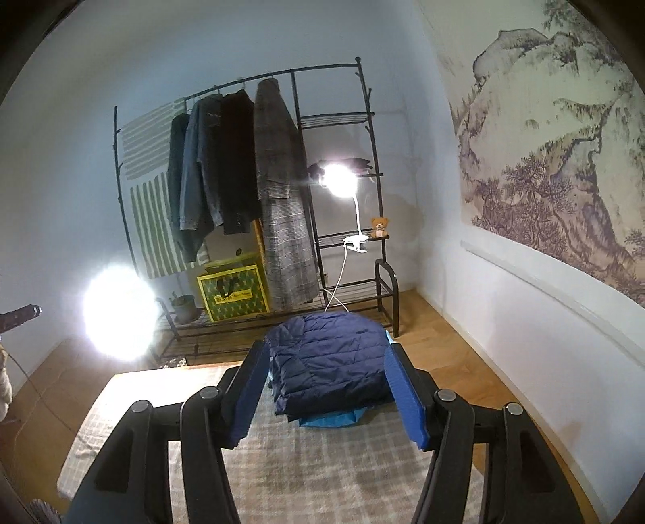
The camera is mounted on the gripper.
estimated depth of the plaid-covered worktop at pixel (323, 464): 15.4 inches
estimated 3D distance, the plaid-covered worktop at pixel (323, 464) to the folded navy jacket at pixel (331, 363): 9.2 inches
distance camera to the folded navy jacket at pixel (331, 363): 21.7 inches
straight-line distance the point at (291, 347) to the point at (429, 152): 50.4 inches
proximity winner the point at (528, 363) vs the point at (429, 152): the point at (528, 363)
